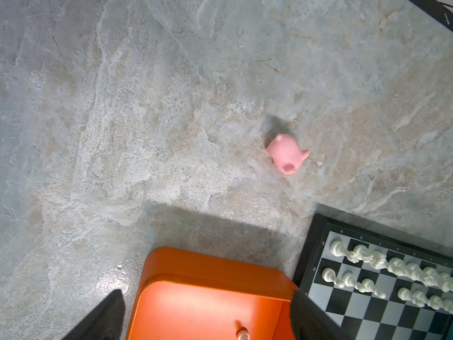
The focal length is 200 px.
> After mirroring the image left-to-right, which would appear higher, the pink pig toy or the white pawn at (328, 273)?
The pink pig toy.
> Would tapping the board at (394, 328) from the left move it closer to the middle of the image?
No.
